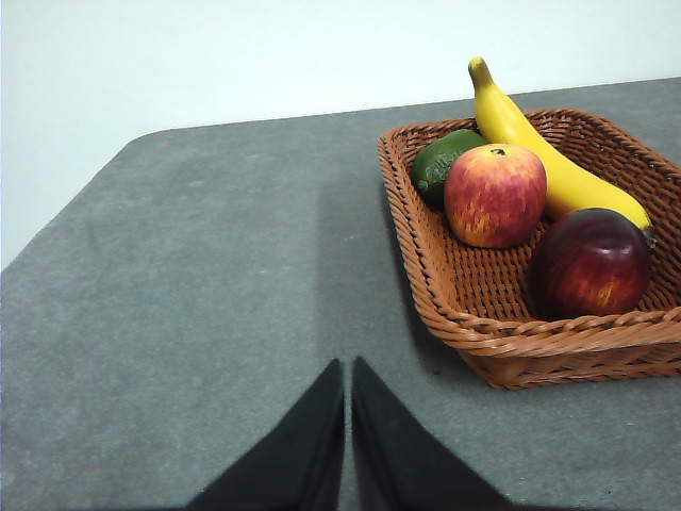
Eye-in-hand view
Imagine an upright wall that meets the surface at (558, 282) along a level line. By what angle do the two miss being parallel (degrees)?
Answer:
19°.
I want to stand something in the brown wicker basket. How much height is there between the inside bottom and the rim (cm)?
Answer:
5 cm.
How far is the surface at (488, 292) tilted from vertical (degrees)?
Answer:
89°.
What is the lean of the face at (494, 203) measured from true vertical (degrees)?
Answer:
8°.
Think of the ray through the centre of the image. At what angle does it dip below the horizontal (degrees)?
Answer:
33°.
